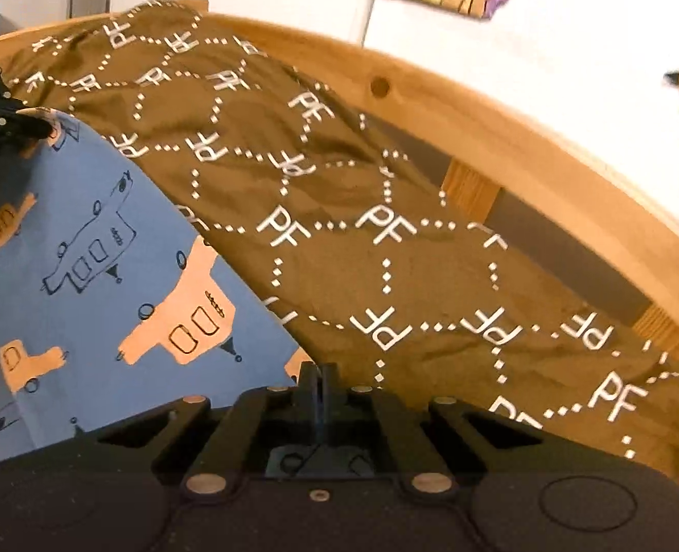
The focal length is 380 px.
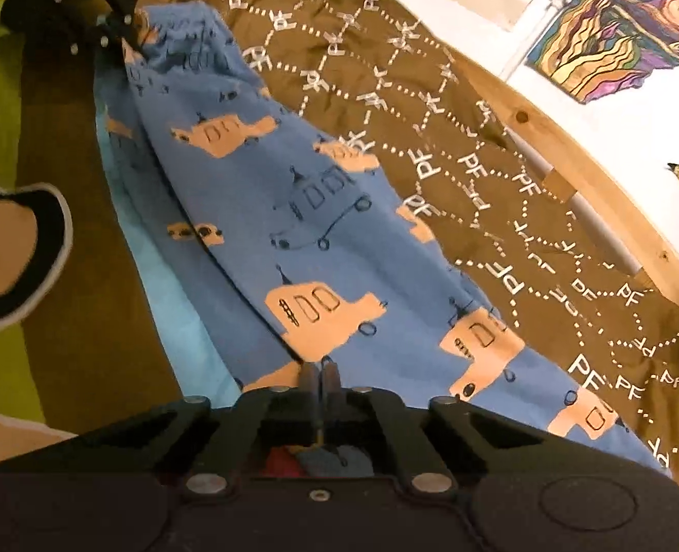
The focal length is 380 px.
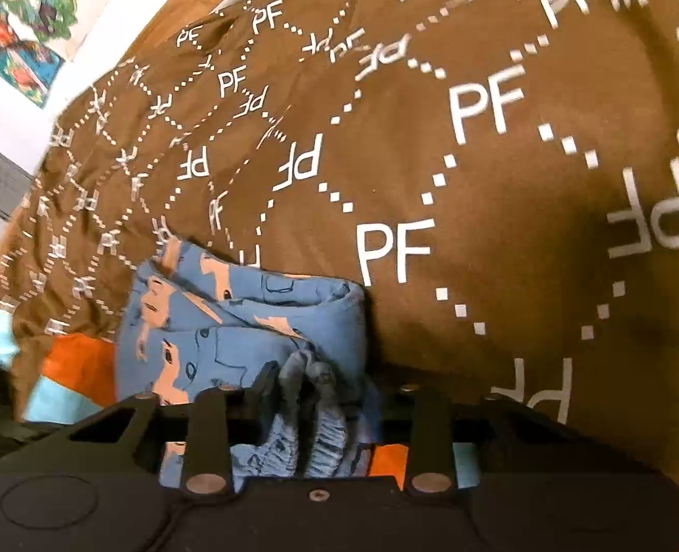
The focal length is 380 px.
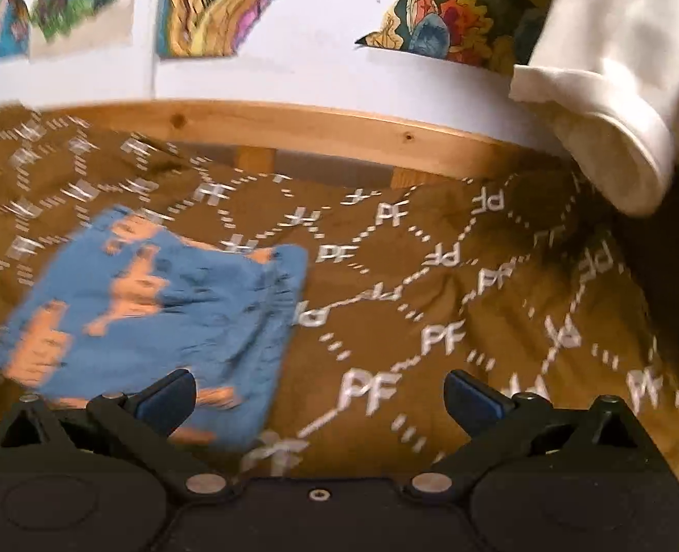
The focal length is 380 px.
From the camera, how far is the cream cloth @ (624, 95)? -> Around 15.4 cm.
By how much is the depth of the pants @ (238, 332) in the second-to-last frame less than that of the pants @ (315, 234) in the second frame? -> 8.8 cm.
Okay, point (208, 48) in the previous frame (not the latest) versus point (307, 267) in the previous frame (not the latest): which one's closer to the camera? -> Point (307, 267) in the previous frame (not the latest).
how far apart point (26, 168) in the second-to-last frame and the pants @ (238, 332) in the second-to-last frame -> Around 136.8 cm.
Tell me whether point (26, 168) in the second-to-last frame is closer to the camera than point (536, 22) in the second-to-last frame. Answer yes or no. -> No.
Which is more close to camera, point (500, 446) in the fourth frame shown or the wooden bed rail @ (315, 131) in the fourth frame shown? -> Point (500, 446) in the fourth frame shown.
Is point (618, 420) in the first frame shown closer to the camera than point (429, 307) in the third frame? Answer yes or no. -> No.
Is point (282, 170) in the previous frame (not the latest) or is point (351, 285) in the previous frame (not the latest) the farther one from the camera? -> Point (282, 170) in the previous frame (not the latest).
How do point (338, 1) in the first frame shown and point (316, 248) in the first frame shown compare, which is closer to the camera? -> Point (316, 248) in the first frame shown.
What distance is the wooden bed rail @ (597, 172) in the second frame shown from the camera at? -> Around 43.1 cm.
